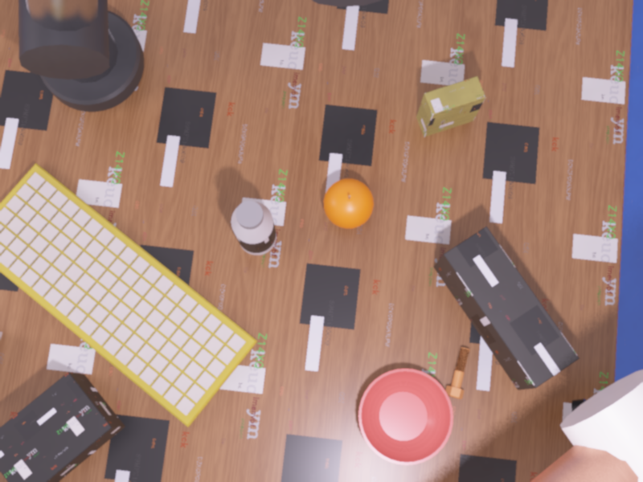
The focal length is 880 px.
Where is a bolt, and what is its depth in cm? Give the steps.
Location: (458, 375)
Edge pixels: (453, 397), (465, 348)
Size in pixels = √((465 - 453)² + (397 - 348)²) = 50 px
Physical size ≈ 6.1 cm
Distance = focal length · physical size / size in pixels = 880 · 6.1 / 50 = 107.4 cm
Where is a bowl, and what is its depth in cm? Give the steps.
Location: (406, 416)
Edge pixels: (372, 382), (439, 450)
Size in pixels = √((439 - 372)² + (450 - 382)²) = 95 px
Physical size ≈ 10.9 cm
Distance = focal length · physical size / size in pixels = 880 · 10.9 / 95 = 101.0 cm
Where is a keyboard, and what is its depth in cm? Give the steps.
Location: (117, 296)
Edge pixels: (78, 335), (145, 251)
Size in pixels = √((145 - 78)² + (335 - 251)²) = 107 px
Physical size ≈ 12.9 cm
Distance = focal length · physical size / size in pixels = 880 · 12.9 / 107 = 106.1 cm
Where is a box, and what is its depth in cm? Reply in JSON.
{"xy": [450, 106], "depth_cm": 103.5}
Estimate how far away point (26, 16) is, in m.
0.960
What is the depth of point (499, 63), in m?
1.138
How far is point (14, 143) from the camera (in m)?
1.117
